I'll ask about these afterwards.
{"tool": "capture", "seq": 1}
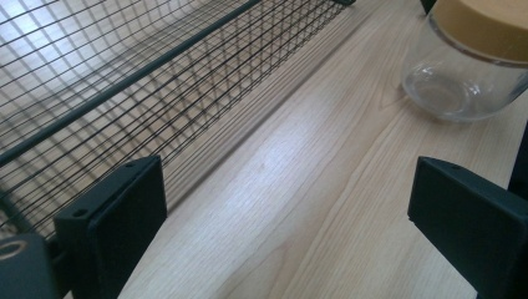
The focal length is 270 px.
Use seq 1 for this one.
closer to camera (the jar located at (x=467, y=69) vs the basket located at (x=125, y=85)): basket
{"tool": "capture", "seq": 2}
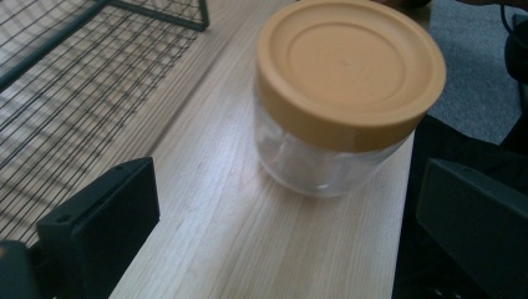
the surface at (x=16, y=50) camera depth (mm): 234
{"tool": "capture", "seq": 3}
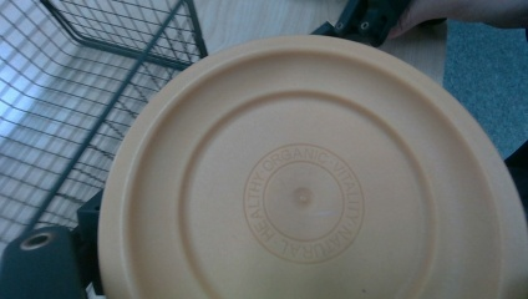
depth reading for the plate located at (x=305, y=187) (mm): 77
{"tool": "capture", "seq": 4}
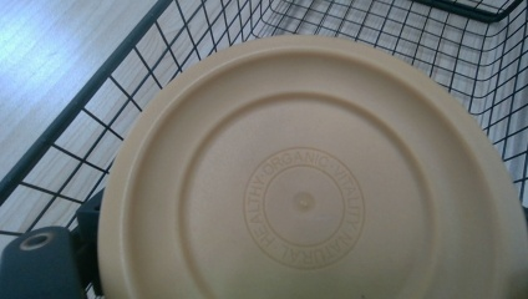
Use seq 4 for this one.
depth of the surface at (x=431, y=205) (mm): 50
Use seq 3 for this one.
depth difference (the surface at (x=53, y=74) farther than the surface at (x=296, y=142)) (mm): 166
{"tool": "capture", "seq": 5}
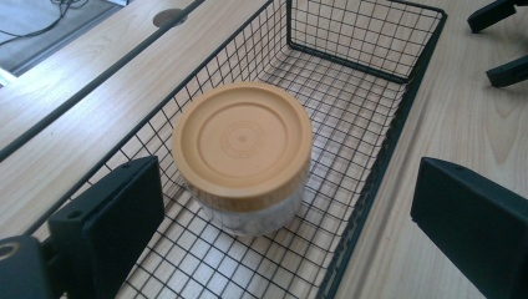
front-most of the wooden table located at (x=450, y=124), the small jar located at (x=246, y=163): small jar
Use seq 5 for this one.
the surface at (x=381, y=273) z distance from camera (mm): 190
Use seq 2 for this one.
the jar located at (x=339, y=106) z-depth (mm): 100
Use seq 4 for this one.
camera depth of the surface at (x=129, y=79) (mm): 175
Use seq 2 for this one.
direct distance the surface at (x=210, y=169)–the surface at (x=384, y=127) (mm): 118
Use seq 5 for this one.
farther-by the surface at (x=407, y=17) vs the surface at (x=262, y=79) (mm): 54
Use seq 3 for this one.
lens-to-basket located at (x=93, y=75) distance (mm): 245
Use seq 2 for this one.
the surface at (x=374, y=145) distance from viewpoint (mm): 105
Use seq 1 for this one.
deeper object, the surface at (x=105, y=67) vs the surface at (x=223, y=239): surface at (x=105, y=67)
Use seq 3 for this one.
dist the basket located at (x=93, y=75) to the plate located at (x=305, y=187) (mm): 249
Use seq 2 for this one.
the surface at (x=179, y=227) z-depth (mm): 162
